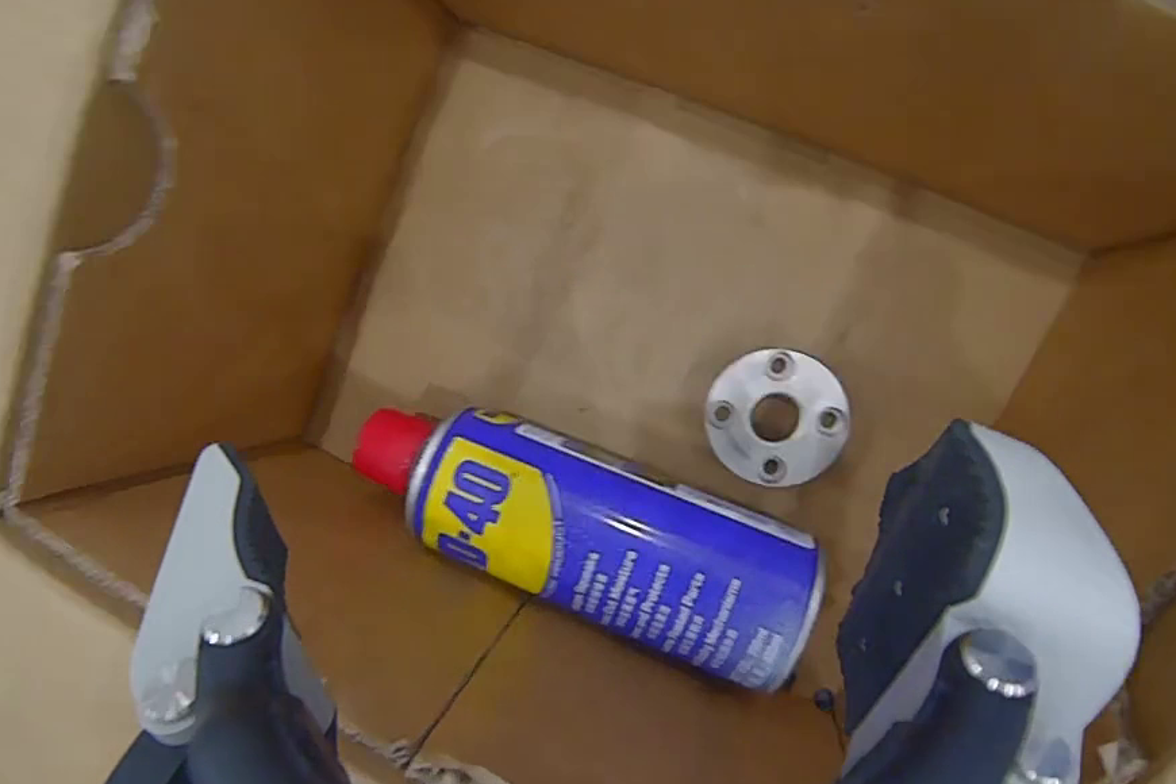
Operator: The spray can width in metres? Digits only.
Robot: 0.061
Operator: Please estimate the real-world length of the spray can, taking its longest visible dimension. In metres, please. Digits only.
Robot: 0.163
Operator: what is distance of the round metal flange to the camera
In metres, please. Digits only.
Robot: 0.274
